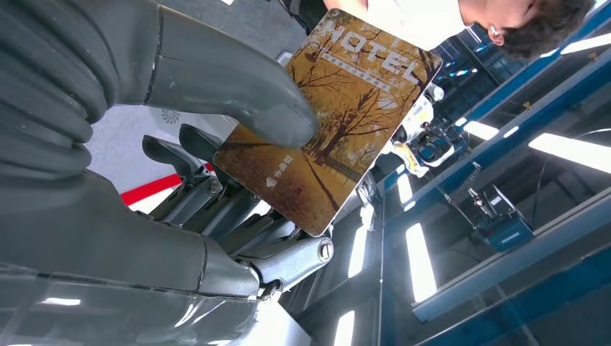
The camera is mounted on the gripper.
closer to camera: pixel 496,332 or pixel 498,264?
pixel 496,332
Would you say pixel 481,324 sits under 2.9 feet away from the camera? Answer yes or no.
no
What distance separates pixel 418,117 from the camera, in feet?
about 6.7 feet
